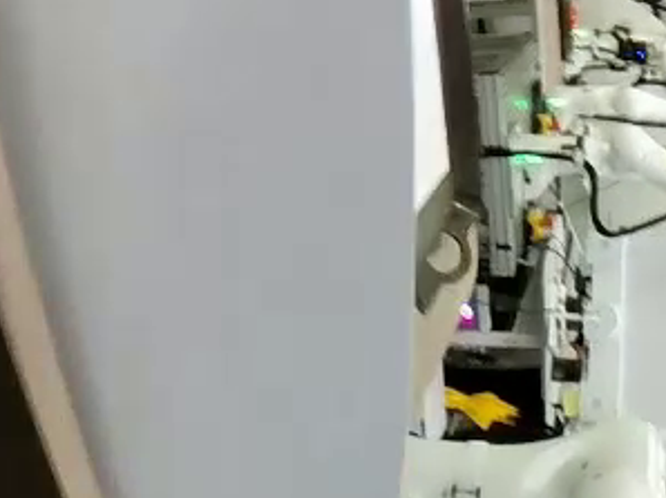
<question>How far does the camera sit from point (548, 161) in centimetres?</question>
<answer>251</answer>
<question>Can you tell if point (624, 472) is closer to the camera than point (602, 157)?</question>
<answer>yep</answer>
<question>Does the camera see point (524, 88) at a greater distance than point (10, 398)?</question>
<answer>yep</answer>
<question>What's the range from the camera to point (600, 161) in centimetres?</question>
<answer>249</answer>
